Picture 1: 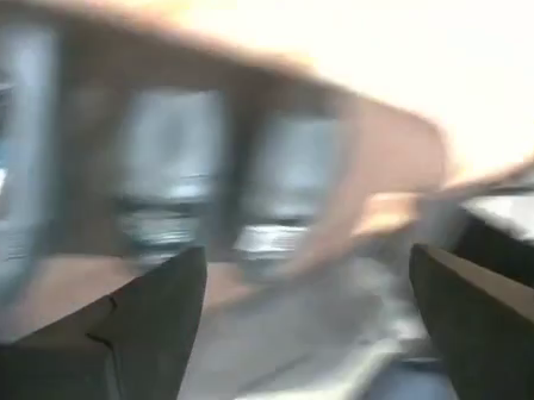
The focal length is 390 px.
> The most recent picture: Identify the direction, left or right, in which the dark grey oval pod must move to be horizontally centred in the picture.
right
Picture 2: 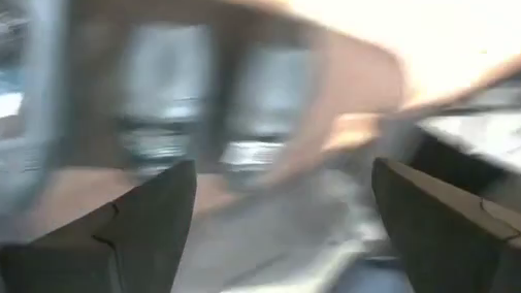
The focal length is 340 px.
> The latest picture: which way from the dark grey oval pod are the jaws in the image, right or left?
right
